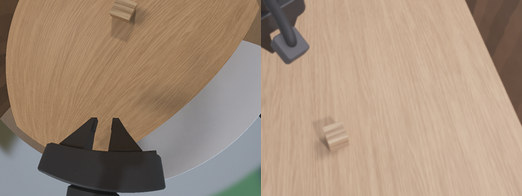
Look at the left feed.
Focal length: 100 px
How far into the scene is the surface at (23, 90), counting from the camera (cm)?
22 cm

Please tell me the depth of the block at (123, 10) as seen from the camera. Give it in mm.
117 mm

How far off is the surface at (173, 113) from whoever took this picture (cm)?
28 cm

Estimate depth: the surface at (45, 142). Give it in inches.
16 in

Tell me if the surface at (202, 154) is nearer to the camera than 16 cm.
no

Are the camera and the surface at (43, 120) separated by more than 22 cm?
yes

